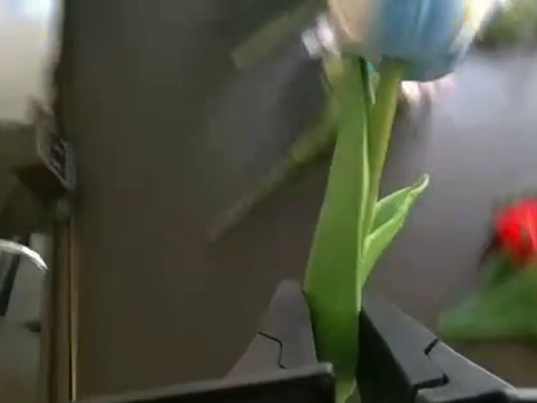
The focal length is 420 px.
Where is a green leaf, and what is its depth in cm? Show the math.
Position in the image: (330, 280)
Edges: (316, 230), (363, 233)
Span in pixels = sqrt((363 - 316)^2 + (233 - 230)^2) = 47 px
Real span: about 1.1 cm
Depth = focal length * real span / span in pixels = 420 * 1.1 / 47 = 9.8 cm
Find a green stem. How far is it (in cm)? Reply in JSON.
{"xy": [391, 70], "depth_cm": 10.5}
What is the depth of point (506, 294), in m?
0.34
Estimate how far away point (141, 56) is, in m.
0.47
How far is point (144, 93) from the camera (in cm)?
44.1
